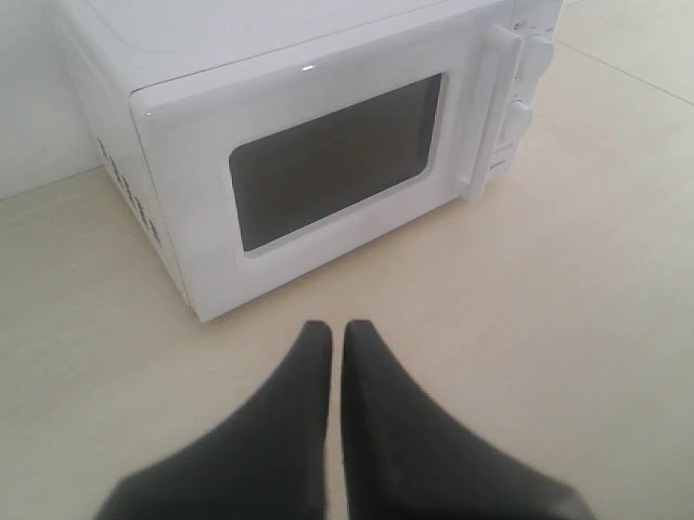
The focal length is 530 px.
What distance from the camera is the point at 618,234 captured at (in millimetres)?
605

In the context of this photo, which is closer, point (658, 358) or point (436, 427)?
point (436, 427)

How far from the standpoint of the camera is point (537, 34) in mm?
503

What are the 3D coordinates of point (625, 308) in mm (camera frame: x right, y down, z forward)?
(277, 71, 532)

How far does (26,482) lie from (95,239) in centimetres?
25.5

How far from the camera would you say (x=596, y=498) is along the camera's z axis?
40.3cm

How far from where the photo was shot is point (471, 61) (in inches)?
18.27

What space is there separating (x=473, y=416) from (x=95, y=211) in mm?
462

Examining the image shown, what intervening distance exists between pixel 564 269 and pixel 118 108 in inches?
17.79

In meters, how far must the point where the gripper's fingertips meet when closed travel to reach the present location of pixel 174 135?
0.284

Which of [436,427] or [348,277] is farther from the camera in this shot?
[348,277]

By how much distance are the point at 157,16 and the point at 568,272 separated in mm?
456

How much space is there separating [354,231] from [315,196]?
0.074 metres

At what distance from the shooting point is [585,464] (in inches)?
16.60

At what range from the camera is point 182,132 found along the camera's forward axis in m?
0.361

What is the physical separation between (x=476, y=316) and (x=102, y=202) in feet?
1.446

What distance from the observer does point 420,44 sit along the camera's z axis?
0.418 m

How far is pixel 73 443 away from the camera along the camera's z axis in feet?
1.408

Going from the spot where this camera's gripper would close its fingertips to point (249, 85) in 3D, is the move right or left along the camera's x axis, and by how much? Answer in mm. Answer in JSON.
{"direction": "left", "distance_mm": 66}

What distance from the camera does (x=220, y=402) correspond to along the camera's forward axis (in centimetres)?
45.2

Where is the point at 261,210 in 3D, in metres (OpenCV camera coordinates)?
(-0.071, -0.021, 0.453)

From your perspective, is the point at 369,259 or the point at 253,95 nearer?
the point at 253,95

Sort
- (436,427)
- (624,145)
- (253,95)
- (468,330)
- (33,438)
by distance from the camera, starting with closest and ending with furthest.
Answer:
(436,427), (253,95), (33,438), (468,330), (624,145)

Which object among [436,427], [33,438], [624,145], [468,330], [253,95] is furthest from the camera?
[624,145]

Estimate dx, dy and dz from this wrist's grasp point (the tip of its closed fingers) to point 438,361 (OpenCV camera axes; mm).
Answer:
(83, 81, 363)

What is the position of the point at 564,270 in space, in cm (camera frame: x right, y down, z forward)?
(23.1, 3.6, 56.6)

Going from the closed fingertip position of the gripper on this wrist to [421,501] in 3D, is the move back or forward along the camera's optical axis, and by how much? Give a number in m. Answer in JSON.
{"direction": "back", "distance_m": 0.068}
